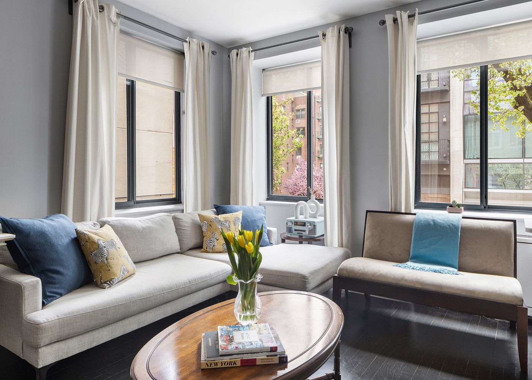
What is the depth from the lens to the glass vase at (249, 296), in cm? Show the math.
Edge pixels: (248, 280), (248, 324)
Physical size parallel to the image plane ≈ 19.9 cm
Apparent size = 324 - 280 = 44 px
Focal length ≈ 360 px
Depth = focal length · physical size / apparent size = 360 · 19.9 / 44 = 162.8 cm
